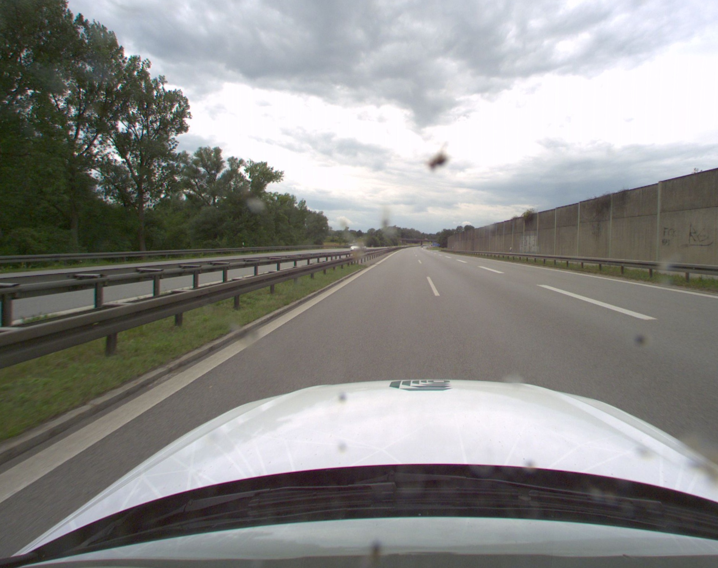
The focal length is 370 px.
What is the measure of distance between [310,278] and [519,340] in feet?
32.6

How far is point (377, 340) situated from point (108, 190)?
64.7 metres

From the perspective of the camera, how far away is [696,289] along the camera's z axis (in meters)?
10.5

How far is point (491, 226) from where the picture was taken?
1932 inches

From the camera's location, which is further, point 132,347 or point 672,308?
point 672,308

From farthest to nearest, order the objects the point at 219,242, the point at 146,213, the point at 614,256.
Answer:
1. the point at 219,242
2. the point at 146,213
3. the point at 614,256

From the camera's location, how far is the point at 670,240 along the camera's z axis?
1394 centimetres

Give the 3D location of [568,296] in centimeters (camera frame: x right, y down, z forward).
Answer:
(594, 38, 974)

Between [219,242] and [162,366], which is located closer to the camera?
[162,366]

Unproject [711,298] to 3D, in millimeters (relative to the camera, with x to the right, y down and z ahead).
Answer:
(9499, 442, 8686)

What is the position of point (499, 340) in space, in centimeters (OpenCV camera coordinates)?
(223, 87, 563)

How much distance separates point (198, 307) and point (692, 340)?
25.2 feet

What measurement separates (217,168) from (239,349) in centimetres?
8423

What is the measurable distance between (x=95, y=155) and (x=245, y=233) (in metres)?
27.8

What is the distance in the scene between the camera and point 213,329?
6704 millimetres

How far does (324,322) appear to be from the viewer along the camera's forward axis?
24.8 ft

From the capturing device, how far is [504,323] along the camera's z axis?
271 inches

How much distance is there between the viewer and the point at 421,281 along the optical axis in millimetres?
15110

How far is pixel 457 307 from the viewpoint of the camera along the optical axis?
8.72m

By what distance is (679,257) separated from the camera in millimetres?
13429

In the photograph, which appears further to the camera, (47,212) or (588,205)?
(47,212)

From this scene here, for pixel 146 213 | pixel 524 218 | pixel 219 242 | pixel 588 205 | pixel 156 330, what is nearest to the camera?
pixel 156 330

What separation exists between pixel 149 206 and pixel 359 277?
2308 inches
